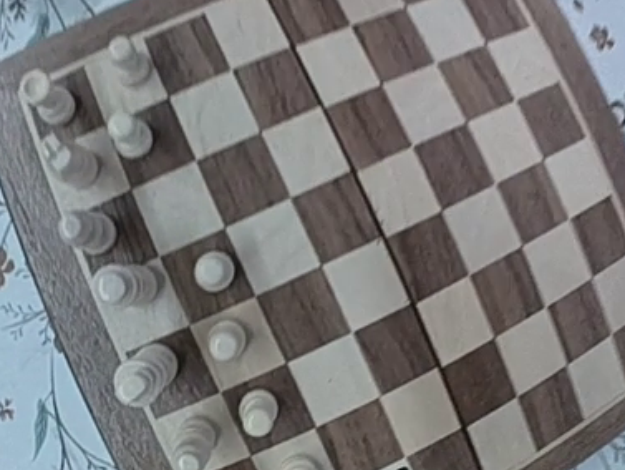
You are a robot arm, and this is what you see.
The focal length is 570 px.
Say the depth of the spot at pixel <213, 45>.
23.5 centimeters
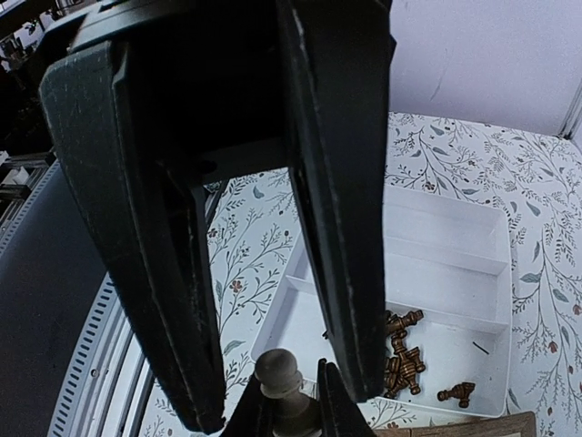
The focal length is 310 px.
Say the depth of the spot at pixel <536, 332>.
28.0 centimeters
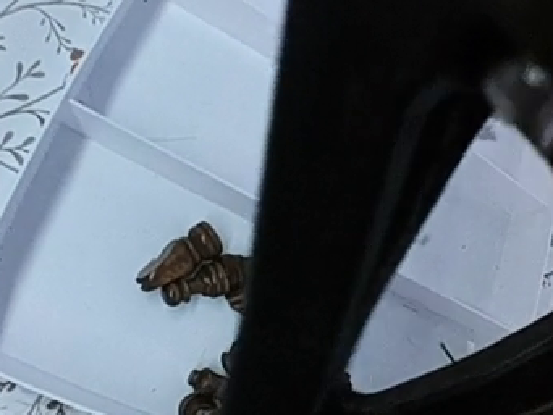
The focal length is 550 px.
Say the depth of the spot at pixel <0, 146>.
21.2 centimeters
